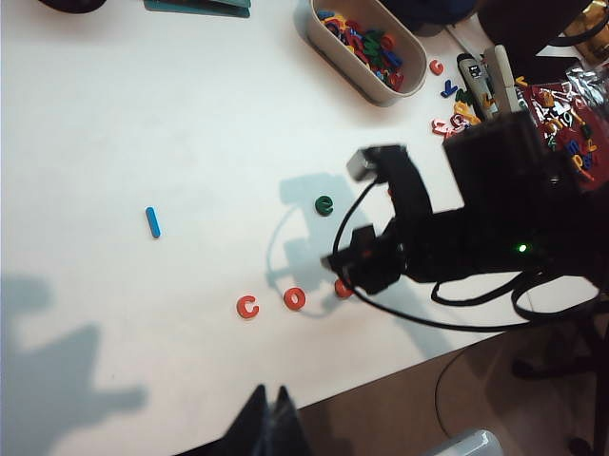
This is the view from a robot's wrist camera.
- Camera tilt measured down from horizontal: 62 deg
